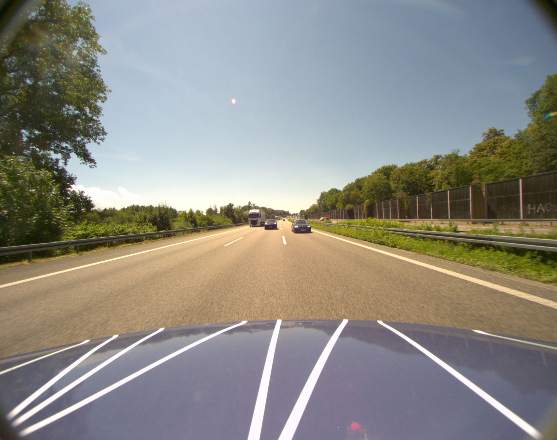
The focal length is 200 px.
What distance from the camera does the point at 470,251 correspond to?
703 centimetres

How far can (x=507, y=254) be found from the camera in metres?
6.01

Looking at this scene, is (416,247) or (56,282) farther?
(416,247)

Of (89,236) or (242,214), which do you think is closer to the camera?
(89,236)

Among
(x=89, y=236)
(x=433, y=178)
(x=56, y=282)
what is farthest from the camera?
(x=433, y=178)

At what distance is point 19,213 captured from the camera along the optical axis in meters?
9.85

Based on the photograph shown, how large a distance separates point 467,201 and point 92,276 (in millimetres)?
38638

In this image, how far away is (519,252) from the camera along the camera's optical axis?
219 inches

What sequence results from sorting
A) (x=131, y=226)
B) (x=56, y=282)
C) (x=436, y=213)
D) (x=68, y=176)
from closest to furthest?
(x=56, y=282) → (x=131, y=226) → (x=68, y=176) → (x=436, y=213)

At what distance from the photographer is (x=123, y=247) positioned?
1371cm

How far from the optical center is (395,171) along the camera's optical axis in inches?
2818

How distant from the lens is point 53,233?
1108cm

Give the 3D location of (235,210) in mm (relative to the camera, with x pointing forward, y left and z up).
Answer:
(64549, 14416, 3966)

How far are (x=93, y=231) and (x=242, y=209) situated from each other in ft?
183

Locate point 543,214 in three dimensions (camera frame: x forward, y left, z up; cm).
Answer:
(2013, -2715, 84)

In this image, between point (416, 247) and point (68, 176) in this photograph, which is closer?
point (416, 247)

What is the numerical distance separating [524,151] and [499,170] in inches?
131

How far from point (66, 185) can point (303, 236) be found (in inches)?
1285

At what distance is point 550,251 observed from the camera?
4.95m

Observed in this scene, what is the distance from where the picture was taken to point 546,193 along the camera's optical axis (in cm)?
1979

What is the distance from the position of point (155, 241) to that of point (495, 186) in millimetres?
39583

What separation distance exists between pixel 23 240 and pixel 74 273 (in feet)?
22.2

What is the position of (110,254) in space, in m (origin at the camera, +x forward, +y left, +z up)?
(10.68, 9.23, -1.76)
